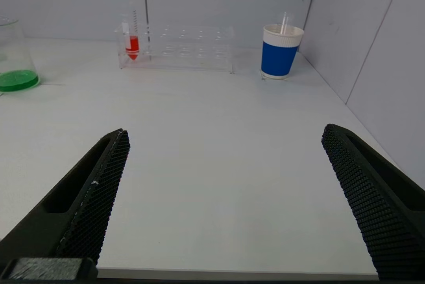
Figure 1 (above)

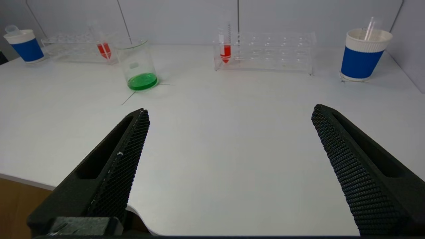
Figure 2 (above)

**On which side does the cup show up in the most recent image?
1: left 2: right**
1

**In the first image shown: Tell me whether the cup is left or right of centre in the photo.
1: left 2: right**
2

